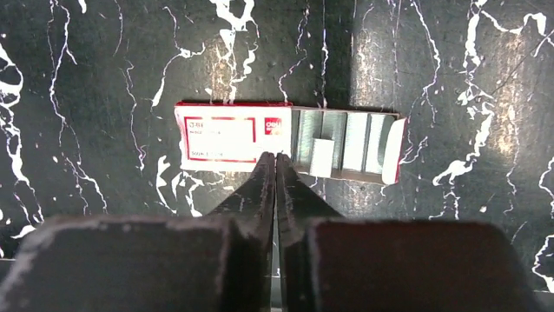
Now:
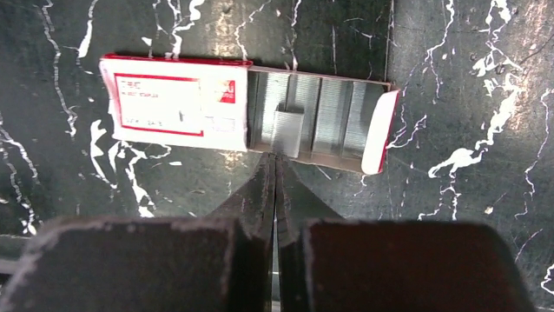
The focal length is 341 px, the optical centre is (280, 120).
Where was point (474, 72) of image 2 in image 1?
[459, 102]
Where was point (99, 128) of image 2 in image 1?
[164, 162]
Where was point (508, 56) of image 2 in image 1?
[482, 89]
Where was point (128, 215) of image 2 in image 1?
hidden
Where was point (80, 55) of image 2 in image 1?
[153, 104]
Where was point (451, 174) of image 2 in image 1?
[451, 181]
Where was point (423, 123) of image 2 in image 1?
[425, 143]
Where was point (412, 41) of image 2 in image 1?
[412, 82]
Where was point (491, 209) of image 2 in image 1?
[484, 208]
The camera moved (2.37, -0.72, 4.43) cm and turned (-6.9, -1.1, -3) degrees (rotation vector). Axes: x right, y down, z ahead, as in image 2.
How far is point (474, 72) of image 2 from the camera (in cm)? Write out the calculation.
Same point in image 1: (459, 102)
Lens distortion: small
Corrected for the turn = (459, 102) rotated by (6.9, 1.1, 3) degrees = (471, 70)
Shift in x = 471 − 474 = -3 px, too small to triangulate
Depth by eye ≈ 13.6 cm
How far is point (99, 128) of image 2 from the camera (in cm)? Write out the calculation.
Same point in image 1: (164, 162)
Lens distortion: small
Corrected for the turn = (164, 162) rotated by (6.9, 1.1, 3) degrees = (171, 115)
Shift in x = 171 − 99 = 72 px
Pixels from centre = 171 − 280 = -109 px
Depth = (focal length × move right − pixels from centre × move ahead) ÷ shift = (341 × 2.37 − (-109) × 4.43) ÷ 72 = (808.17 − (-482.87)) ÷ 72 = 1291.04 ÷ 72 = 17.9 cm
